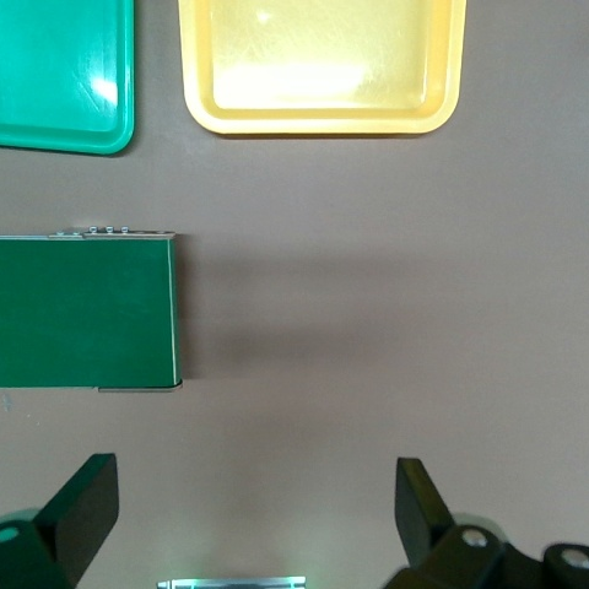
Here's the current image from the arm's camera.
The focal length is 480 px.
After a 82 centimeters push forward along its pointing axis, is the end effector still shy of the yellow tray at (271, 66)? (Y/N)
N
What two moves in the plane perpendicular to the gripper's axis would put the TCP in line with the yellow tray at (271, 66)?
left: 0.7 centimeters, up: 25.0 centimeters
